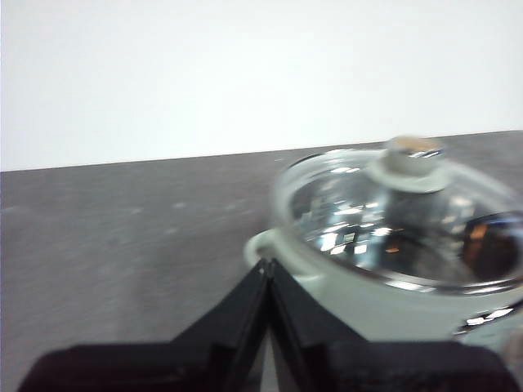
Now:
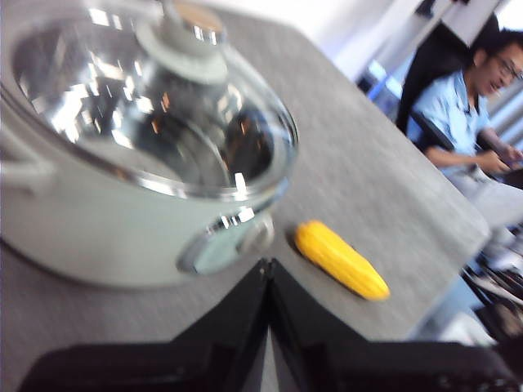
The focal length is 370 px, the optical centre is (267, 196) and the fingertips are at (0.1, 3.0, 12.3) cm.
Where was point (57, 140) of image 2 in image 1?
[323, 257]
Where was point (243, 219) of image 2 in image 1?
[497, 315]
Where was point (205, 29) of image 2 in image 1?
[427, 151]
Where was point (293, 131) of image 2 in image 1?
out of view
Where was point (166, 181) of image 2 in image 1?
[410, 279]
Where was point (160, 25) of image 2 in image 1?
[385, 159]
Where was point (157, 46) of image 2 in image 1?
[383, 175]
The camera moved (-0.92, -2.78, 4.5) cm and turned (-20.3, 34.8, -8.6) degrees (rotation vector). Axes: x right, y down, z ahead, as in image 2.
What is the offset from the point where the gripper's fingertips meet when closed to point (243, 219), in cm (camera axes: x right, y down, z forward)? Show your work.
In image 1: (497, 315)
Lens distortion: small
With the camera's turn undone = (497, 315) rotated by (20.3, -34.8, 8.6) degrees = (236, 181)
Shift in y = 181 - 219 = -38 px
Pixels from centre = 181 - 196 = -15 px
Depth = (focal length · move down - pixels from centre · move ahead) / shift = (370 · (-2.78) - (-15) · 4.5) / (-38) = (-1028.6 - (-67.5)) / (-38) = -961.1 / (-38) = 25.3 cm
Right of the camera = (x - centre x) · depth / focal length = (243 - 267) · 25.3 / 370 = -1.6 cm
Down from the camera = (y - centre y) · depth / focal length = (219 - 196) · 25.3 / 370 = 1.6 cm
Offset = (right, down, depth) - fingertips = (-1.6, 1.6, 25.3) - (0.1, 3.0, 12.3) = (-1.7, -1.4, 13.0) cm
Is that point where the fingertips would close? no
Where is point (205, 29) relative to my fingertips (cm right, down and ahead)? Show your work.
In image 1: (427, 151)
Lens distortion: small
With the camera's turn undone = (427, 151) rotated by (20.3, -34.8, 8.6) degrees = (210, 20)
Shift in y = 20 - 29 = -9 px, too small to triangulate
Depth by eye ≈ 24.6 cm
Right of the camera = (x - centre x) · depth / focal length = (205 - 267) · 24.6 / 370 = -4.1 cm
Down from the camera = (y - centre y) · depth / focal length = (29 - 196) · 24.6 / 370 = -11.1 cm
Offset = (right, down, depth) - fingertips = (-4.1, -11.1, 24.6) - (0.1, 3.0, 12.3) = (-4.2, -14.1, 12.3) cm
Is that point where the fingertips would close? no
